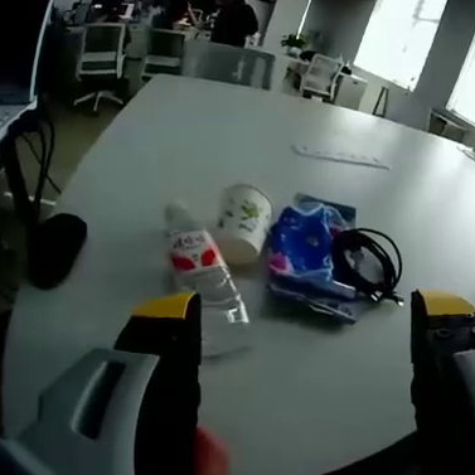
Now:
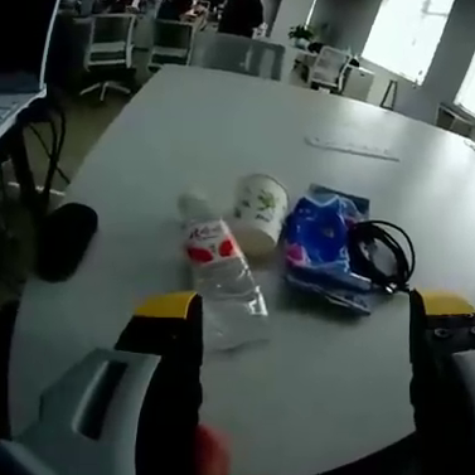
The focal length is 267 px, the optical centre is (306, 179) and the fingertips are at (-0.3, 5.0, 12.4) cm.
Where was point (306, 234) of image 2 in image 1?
[291, 243]
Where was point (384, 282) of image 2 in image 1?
[370, 290]
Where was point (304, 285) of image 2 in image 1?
[287, 293]
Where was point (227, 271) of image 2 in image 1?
[208, 279]
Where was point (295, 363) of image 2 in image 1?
[278, 371]
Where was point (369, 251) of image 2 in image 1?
[355, 259]
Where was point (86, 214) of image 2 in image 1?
[76, 223]
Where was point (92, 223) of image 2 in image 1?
[82, 232]
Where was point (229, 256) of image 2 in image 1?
[211, 265]
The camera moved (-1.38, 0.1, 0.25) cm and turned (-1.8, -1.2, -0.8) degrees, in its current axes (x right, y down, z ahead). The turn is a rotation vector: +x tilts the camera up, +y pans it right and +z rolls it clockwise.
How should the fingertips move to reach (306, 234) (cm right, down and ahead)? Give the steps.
Same point in image 1: (291, 243)
Lens distortion: too large to triangulate
Depth by eye ≈ 32.3 cm
Right of the camera = (x − centre x) × depth ÷ focal length = (306 − 306) × 32.3 ÷ 267 = 0.0 cm
Down from the camera = (y − centre y) × depth ÷ focal length = (234 − 179) × 32.3 ÷ 267 = 6.7 cm
From the fingertips = (right, down, depth) − fingertips = (0.0, 6.7, 32.3) − (-0.3, 5.0, 12.4) = (0.3, 1.7, 19.9) cm
Between the fingers? no
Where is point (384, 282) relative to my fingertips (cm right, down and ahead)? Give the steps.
Same point in image 1: (370, 290)
Lens distortion: too large to triangulate
Depth by eye ≈ 29.4 cm
Right of the camera ≈ 9.4 cm
Down from the camera ≈ 12.4 cm
From the fingertips = (right, down, depth) − fingertips = (9.4, 12.4, 29.4) − (-0.3, 5.0, 12.4) = (9.7, 7.4, 17.0) cm
Between the fingers? no
